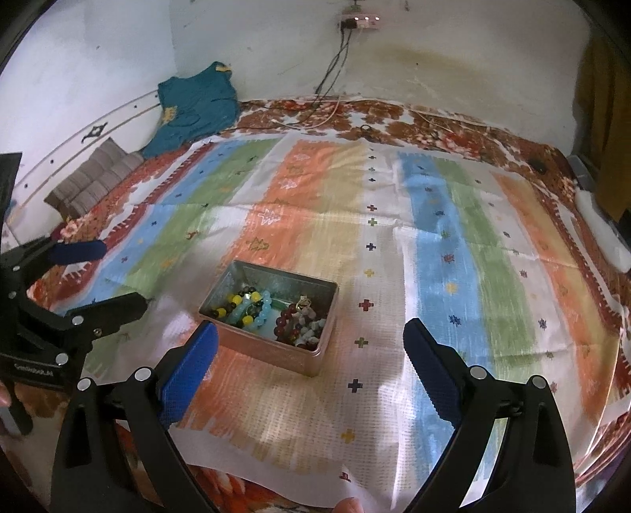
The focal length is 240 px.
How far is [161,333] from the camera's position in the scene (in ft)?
0.872

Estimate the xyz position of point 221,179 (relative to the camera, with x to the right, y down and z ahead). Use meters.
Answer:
(-0.234, -0.191, 0.554)

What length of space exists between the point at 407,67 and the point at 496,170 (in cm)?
54.8

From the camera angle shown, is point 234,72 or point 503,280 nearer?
point 503,280

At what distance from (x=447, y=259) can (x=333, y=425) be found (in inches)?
12.10

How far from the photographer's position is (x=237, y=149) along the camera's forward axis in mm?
682

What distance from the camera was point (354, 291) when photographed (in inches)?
13.09

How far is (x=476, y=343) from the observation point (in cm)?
26.6

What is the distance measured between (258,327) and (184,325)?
0.103 meters

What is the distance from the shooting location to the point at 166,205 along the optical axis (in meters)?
0.484

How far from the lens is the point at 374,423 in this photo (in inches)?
7.84

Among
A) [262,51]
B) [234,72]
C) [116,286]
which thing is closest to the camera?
[116,286]

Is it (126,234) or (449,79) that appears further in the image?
(449,79)

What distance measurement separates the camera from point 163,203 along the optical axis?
501 millimetres

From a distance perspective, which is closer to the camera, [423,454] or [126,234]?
[423,454]

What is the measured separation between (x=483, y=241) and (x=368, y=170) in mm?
319

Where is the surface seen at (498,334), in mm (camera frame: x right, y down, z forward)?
(267, 114, 269)

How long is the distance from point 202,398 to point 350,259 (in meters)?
0.283

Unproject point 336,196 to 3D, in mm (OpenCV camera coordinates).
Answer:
(44, -124, 491)

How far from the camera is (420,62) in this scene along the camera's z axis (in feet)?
2.266

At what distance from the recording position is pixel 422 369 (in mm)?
87

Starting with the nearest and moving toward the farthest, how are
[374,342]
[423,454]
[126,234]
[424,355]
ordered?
[424,355]
[423,454]
[374,342]
[126,234]

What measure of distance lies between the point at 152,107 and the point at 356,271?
4.015 ft
